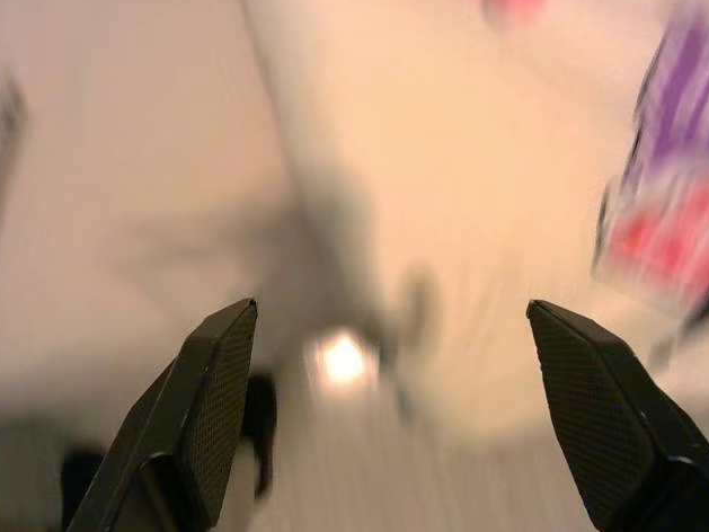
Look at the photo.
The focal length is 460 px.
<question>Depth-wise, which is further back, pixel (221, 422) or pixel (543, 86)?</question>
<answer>Pixel (543, 86)</answer>
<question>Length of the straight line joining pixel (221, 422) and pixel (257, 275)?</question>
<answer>179mm</answer>
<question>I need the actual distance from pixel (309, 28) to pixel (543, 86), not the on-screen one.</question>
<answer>121mm</answer>
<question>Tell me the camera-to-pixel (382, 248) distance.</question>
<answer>217mm</answer>
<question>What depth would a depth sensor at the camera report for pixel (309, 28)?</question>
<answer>230mm</answer>
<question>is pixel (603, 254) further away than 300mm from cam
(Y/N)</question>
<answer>N</answer>
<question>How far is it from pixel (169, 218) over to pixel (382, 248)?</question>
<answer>128mm</answer>
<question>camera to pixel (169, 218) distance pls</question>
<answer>259mm</answer>
